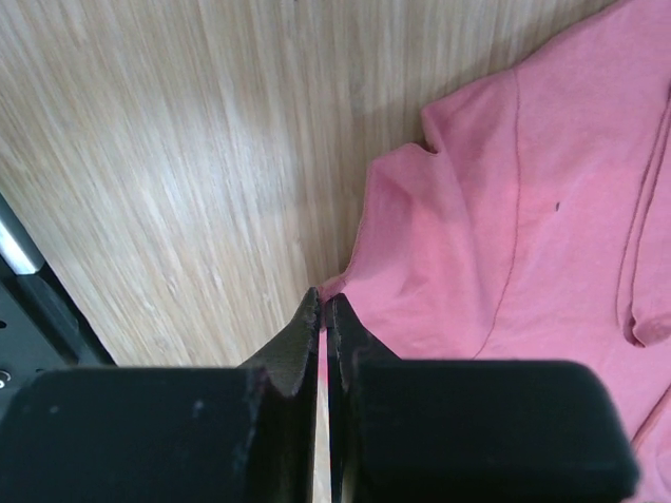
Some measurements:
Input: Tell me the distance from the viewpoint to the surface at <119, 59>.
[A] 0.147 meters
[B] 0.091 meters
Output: [A] 0.147 meters
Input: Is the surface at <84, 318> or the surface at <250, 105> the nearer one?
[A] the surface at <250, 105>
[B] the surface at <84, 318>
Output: [A] the surface at <250, 105>
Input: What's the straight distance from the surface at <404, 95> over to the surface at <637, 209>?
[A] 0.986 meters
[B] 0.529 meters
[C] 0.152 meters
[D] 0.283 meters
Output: [C] 0.152 meters
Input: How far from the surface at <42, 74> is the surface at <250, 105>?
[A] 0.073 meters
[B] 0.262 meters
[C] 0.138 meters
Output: [A] 0.073 meters
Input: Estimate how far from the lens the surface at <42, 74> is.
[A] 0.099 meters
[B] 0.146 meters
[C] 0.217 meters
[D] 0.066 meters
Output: [B] 0.146 meters
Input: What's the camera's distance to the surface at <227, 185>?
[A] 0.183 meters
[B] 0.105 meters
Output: [A] 0.183 meters
